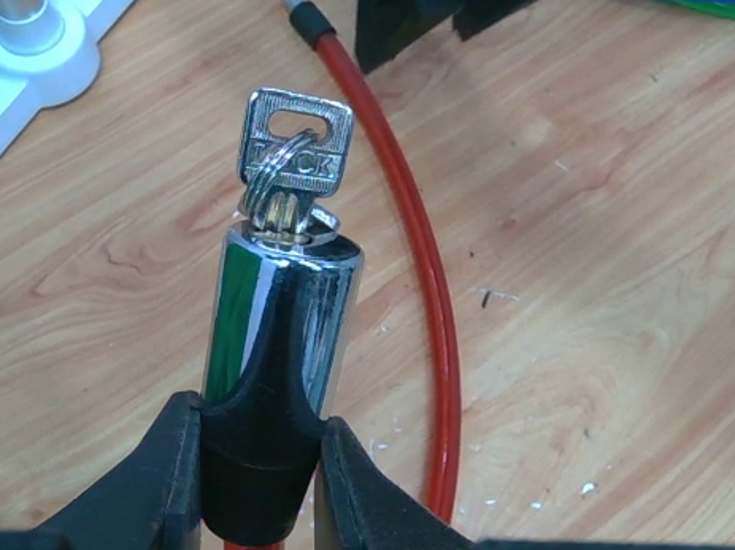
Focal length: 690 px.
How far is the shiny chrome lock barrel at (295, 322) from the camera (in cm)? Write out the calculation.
True span ≈ 2.3 cm
Edges: (214, 309), (345, 331)
Span in pixels = √((345 − 214)² + (331 − 309)²) = 133 px
Distance from the camera = focal length × true span / span in pixels = 690 × 2.3 / 133 = 11.9 cm
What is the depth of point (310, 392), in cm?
11.9
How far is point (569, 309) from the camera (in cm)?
34.7
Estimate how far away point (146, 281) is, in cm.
34.6
